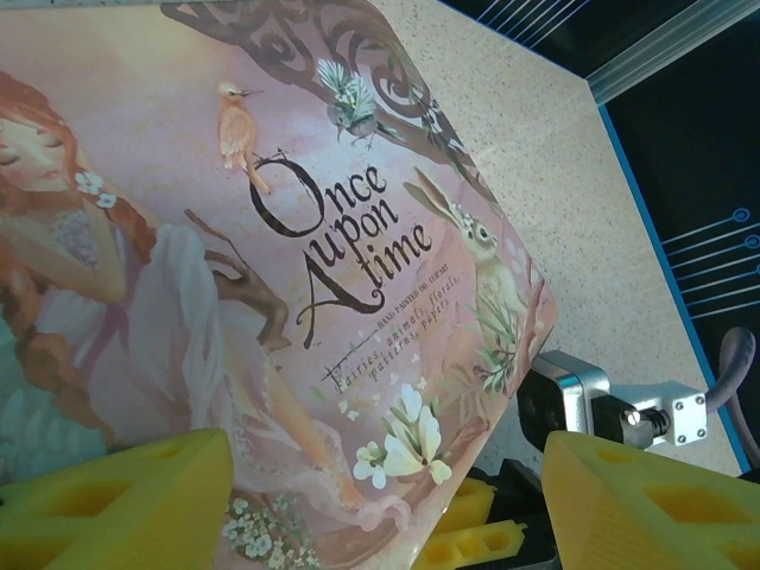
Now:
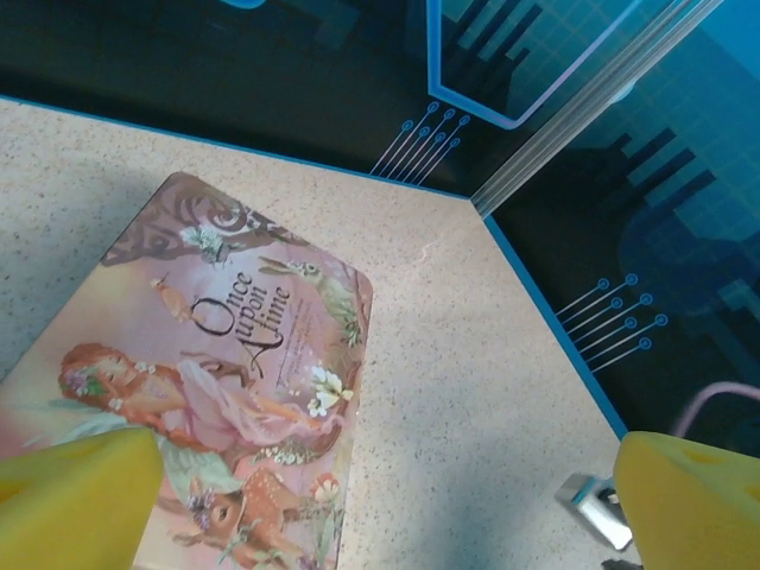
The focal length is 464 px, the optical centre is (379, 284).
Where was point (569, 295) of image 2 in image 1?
[687, 221]
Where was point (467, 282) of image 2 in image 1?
[580, 186]
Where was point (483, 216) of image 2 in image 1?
[598, 104]
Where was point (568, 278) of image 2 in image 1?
[691, 201]
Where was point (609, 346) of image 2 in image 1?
[726, 292]
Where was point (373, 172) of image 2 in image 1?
[482, 18]
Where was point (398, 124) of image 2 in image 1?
out of view
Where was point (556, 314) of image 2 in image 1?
[662, 242]
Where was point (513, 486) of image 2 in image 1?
hidden
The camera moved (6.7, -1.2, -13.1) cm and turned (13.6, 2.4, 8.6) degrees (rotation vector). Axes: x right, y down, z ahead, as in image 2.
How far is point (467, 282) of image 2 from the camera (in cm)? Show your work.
Same point in image 1: (580, 186)
Lens distortion: small
Without the rotation = (580, 186) rotated by (-13.6, -2.4, -8.6) degrees = (544, 272)
Parallax in x = 544 − 467 = 77 px
Pixels from centre = 544 − 379 = 165 px
Depth = (focal length × move right − pixels from centre × move ahead) / parallax = (464 × 6.7 − 165 × (-13.1)) / 77 = (3108.8 − (-2161.5)) / 77 = 5270.3 / 77 = 68.4 cm
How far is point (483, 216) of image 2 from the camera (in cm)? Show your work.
Same point in image 1: (598, 104)
Lens distortion: small
Without the rotation = (598, 104) rotated by (-13.6, -2.4, -8.6) degrees = (542, 197)
Parallax in x = 542 − 483 = 59 px
Pixels from centre = 542 − 379 = 163 px
Depth = (focal length × move right − pixels from centre × move ahead) / parallax = (464 × 6.7 − 163 × (-13.1)) / 59 = (3108.8 − (-2135.3)) / 59 = 5244.1 / 59 = 88.9 cm
